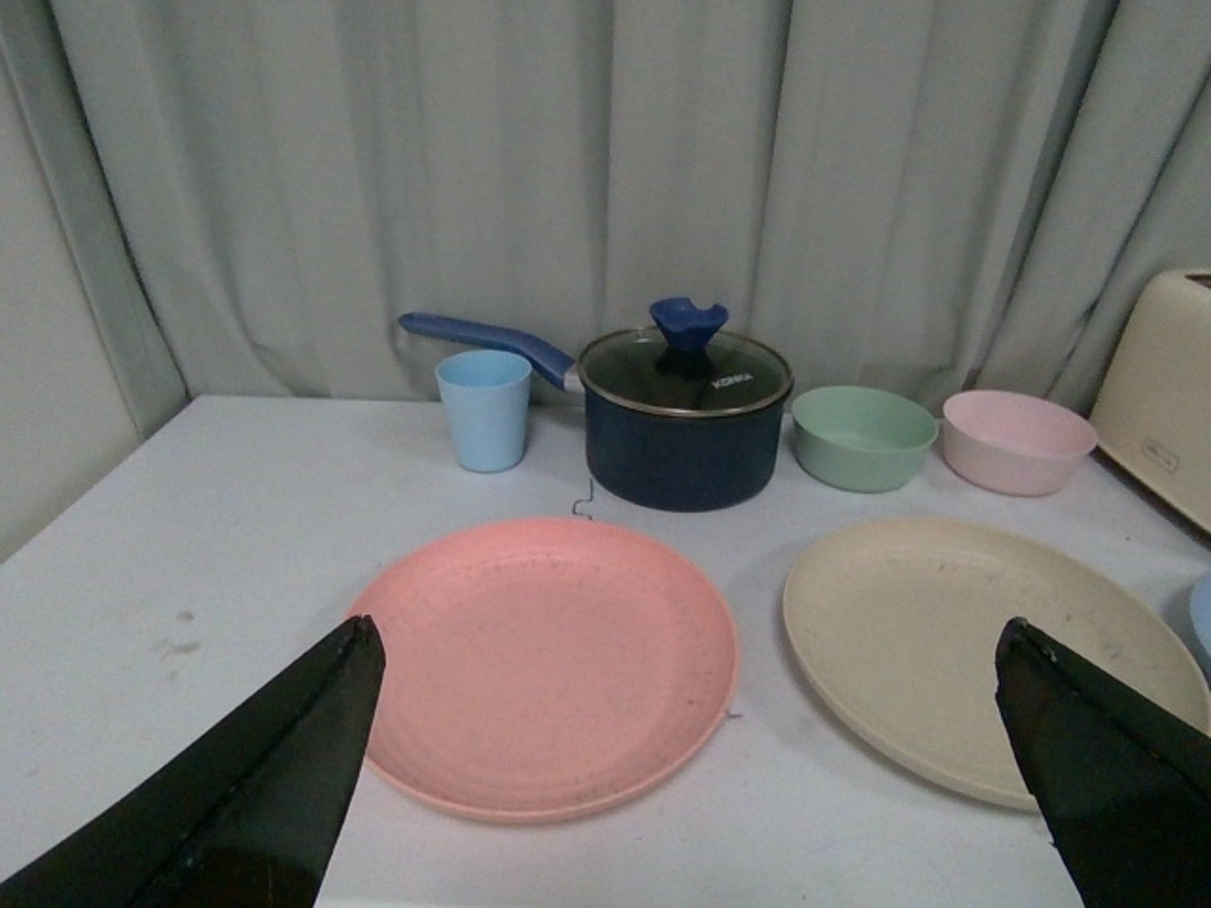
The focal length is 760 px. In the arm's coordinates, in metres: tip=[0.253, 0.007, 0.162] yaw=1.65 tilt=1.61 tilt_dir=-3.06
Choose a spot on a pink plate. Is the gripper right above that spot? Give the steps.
Pink plate: pixel (544, 663)
Where the gripper would land: below the image
Gap right in the image ≈ -0.035 m
Gap up in the image ≈ 0.259 m
Image right, in the arm's axes = (cos(yaw), sin(yaw)) = (cos(1.65), sin(1.65)) = (-0.079, 0.997)
Image up, in the arm's axes = (-sin(yaw), cos(yaw)) = (-0.997, -0.079)
Move = gap right × image right + gap up × image up = -0.035 × (-0.079, 0.997) + 0.259 × (-0.997, -0.079) = (-0.255, -0.055) m
Target = tip + move = (0.253, 0.007) + (-0.255, -0.055) = (-0.002, -0.048) m
Length of the move = √((-0.255)² + (-0.055)²) = 0.261 m
Lined up (within 0.02 m)? 0.261 ≥ 0.02, so no
